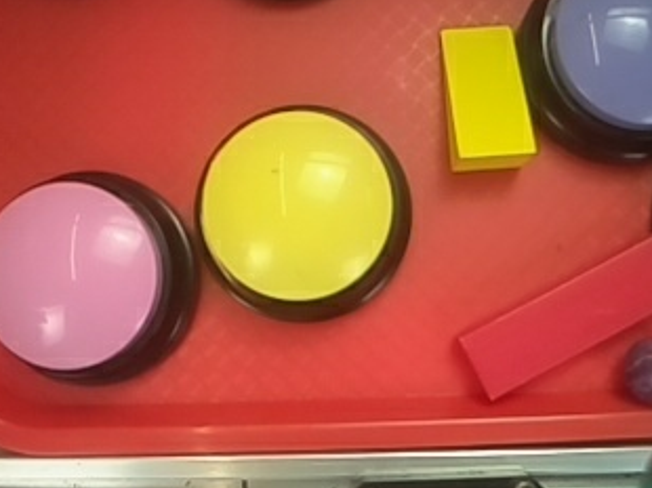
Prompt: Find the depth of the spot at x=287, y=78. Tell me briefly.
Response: 30.4 cm.

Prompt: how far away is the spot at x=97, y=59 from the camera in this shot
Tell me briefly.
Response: Roughly 31.2 cm.

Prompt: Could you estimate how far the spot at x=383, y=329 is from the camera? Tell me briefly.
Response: Around 28.8 cm.

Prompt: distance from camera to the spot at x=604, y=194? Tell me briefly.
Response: Depth: 29.0 cm.

